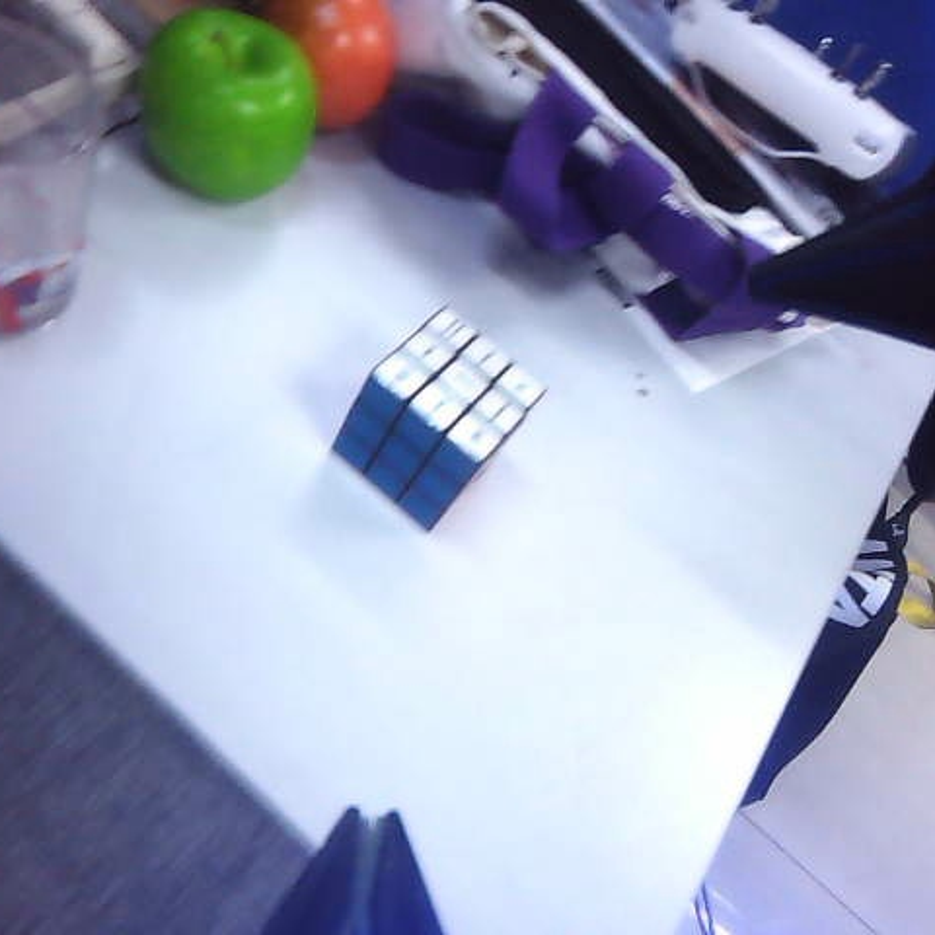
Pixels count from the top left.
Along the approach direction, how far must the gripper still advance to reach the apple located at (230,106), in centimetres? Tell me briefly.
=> The approach depth from the fingertips to the apple located at (230,106) is about 34.6cm.
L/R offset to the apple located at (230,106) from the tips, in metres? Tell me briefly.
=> The left/right gap between the gripper fingers and the apple located at (230,106) measures 0.092m left.
